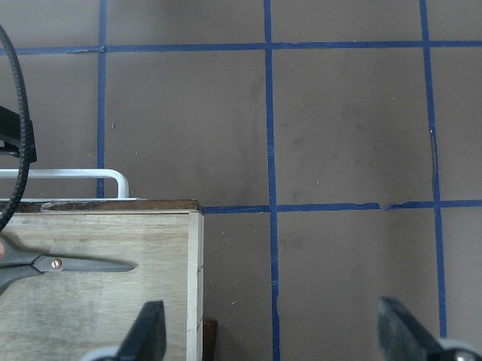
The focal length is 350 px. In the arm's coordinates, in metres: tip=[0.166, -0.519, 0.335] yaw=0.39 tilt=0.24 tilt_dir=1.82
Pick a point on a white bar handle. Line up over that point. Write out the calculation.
White bar handle: at (54, 172)
Where the gripper would land: (246, 253)
Gap right in the picture ≈ -0.196 m
Gap up in the picture ≈ 0.095 m
Picture right, in the arm's axes = (cos(yaw), sin(yaw)) = (cos(0.39), sin(0.39)) = (0.925, 0.380)
Picture up, in the arm's axes = (-sin(yaw), cos(yaw)) = (-0.380, 0.925)
Move = gap right * picture right + gap up * picture up = -0.196 * (0.925, 0.380) + 0.095 * (-0.380, 0.925) = (-0.217, 0.013) m
Target = tip + move = (0.166, -0.519) + (-0.217, 0.013) = (-0.051, -0.506) m
Length of the move = sqrt((-0.217)^2 + 0.013^2) = 0.217 m
Lined up before moving (within 0.02 m)? 0.217 >= 0.02, so no
